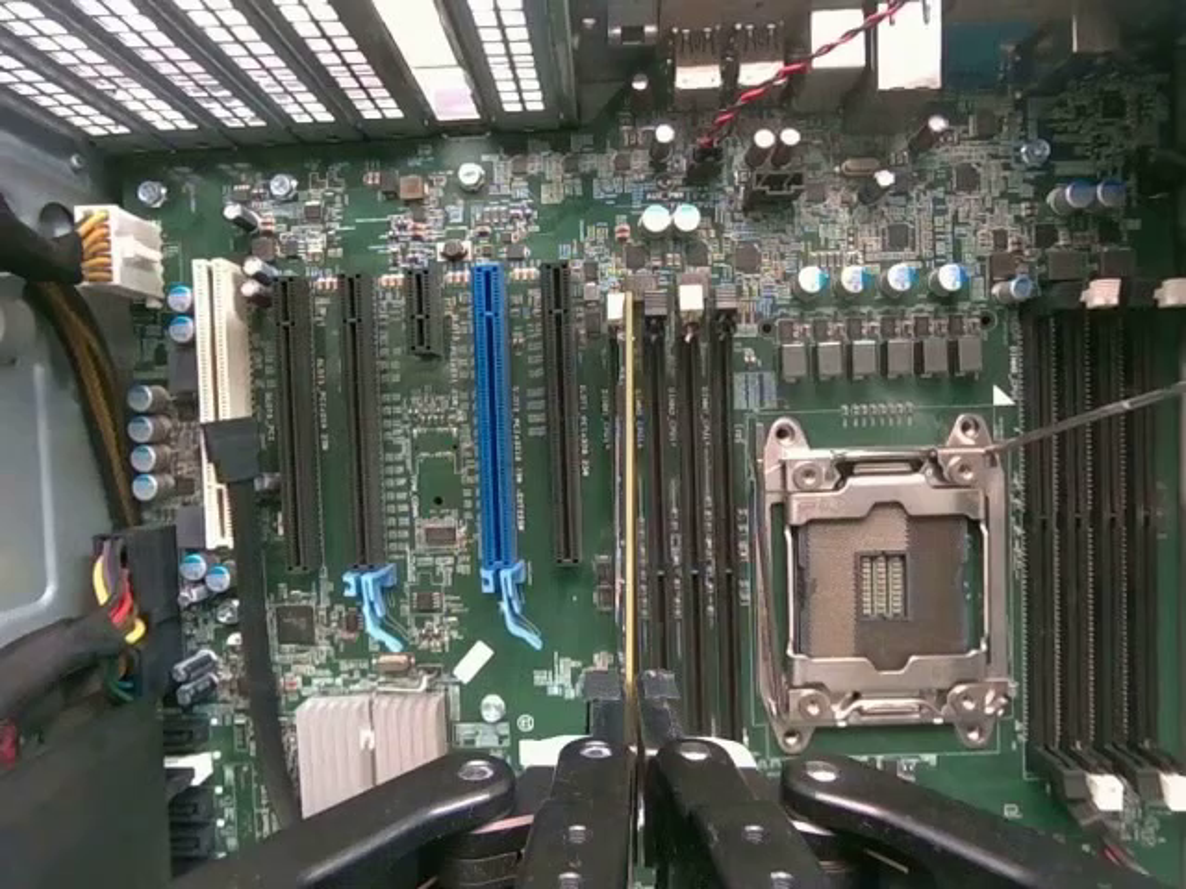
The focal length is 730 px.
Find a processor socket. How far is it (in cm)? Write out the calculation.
Pixel: (879, 541)
Opposite edges: (880, 451), (888, 723)
Size in pixels = √((888 - 880)² + (723 - 451)²) = 272 px
Real size ≈ 8.3 cm
Depth = focal length · real size / size in pixels = 730 · 8.3 / 272 = 22.3 cm
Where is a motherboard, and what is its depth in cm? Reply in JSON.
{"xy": [430, 313], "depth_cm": 21.6}
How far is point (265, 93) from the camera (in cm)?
19.4
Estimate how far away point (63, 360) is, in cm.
21.1
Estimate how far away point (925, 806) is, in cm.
9.2
